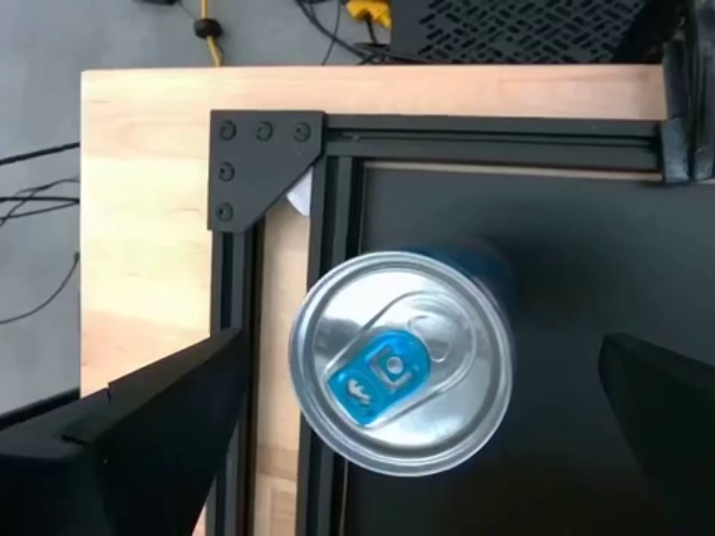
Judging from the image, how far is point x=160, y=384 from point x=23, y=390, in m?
1.61 m
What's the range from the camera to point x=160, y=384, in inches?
3 in
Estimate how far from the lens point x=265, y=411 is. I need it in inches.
11 in
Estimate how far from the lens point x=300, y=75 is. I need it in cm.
25 cm
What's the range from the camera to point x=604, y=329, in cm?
22 cm
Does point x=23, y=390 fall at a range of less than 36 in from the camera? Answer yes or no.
no
